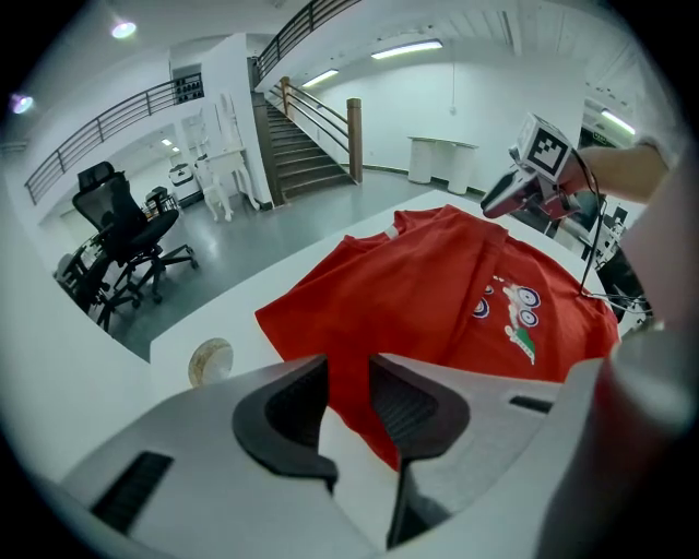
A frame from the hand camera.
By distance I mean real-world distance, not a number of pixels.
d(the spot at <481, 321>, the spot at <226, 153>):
2271 mm
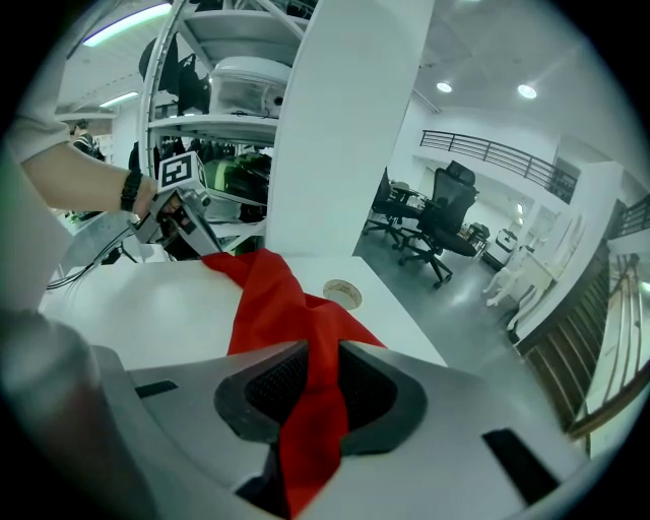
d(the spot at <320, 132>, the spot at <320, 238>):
244 mm
